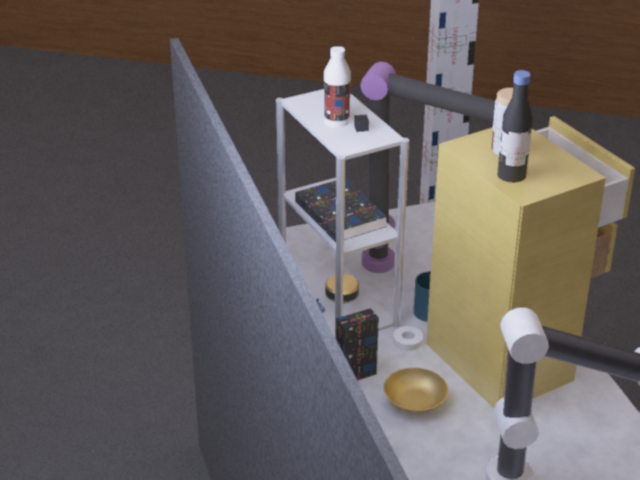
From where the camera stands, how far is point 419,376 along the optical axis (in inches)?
110.85

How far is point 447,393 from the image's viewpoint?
2744mm

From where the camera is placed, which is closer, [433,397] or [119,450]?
[433,397]

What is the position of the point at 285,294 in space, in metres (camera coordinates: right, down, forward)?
(-0.062, 0.098, 2.227)

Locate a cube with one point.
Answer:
(361, 123)

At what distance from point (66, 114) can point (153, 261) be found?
123.5cm

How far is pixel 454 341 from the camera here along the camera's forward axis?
111.20 inches

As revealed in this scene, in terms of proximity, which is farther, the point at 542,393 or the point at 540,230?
the point at 542,393

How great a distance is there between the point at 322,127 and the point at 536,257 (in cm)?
57.1

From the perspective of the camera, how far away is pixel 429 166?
4413 millimetres

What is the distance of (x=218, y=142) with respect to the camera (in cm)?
259.6

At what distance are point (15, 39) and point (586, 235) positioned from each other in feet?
13.365

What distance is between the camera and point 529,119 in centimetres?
244.2

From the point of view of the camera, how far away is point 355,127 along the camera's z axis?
2.746 metres

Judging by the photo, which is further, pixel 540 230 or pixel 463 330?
pixel 463 330

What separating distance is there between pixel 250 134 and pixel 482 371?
2730 mm

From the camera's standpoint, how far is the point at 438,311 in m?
2.849

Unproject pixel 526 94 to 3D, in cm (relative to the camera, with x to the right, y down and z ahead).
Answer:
(40.6, -28.6, 242.2)
